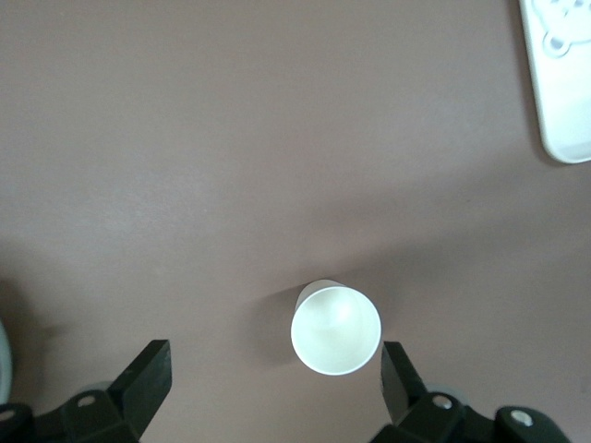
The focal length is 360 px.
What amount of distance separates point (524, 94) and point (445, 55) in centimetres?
9.8

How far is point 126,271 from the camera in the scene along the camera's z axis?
0.372 meters

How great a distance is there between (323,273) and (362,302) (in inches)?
3.07

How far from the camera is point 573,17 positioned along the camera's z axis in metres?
0.387

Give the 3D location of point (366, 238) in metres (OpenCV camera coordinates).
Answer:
(0.073, 0.014, 0.386)

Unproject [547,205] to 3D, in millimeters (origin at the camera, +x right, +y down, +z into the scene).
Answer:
(279, -23, 398)

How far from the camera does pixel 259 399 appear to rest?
0.388 m

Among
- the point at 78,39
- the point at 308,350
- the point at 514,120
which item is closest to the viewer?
the point at 308,350

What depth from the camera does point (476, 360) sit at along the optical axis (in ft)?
1.316

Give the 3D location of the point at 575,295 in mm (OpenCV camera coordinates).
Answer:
(317, 80, 405)

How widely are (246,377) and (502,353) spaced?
11.41 inches

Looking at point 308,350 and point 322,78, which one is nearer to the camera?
point 308,350

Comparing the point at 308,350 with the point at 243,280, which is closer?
the point at 308,350

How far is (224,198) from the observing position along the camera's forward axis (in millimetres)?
375

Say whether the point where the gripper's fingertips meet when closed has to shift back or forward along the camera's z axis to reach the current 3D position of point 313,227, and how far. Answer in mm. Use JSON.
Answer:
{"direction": "forward", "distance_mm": 218}

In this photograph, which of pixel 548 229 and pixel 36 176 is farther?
pixel 548 229

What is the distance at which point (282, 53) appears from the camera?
371 mm

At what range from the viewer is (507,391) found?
405 mm

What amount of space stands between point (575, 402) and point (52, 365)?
0.583 metres

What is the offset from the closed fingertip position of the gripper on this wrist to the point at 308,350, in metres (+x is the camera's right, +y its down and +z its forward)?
(0.020, 0.048, 0.153)

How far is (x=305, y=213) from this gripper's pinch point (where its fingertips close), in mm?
230

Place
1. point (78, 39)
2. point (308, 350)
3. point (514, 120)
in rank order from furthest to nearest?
1. point (514, 120)
2. point (78, 39)
3. point (308, 350)

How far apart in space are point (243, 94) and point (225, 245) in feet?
0.521

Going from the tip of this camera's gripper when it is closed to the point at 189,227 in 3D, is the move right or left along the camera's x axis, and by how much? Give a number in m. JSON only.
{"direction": "left", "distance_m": 0.103}

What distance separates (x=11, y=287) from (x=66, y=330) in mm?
71

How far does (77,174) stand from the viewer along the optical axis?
363 mm

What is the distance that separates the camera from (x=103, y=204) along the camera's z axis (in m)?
0.367
